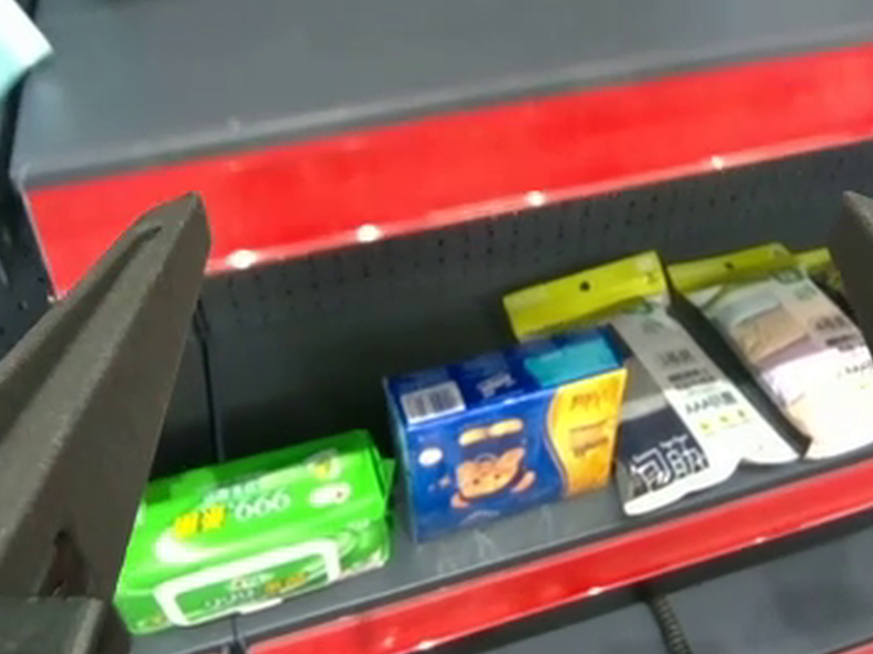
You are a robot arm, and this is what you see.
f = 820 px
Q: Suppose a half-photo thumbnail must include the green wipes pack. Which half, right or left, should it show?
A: Left.
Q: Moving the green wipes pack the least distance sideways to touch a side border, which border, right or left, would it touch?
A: Left.
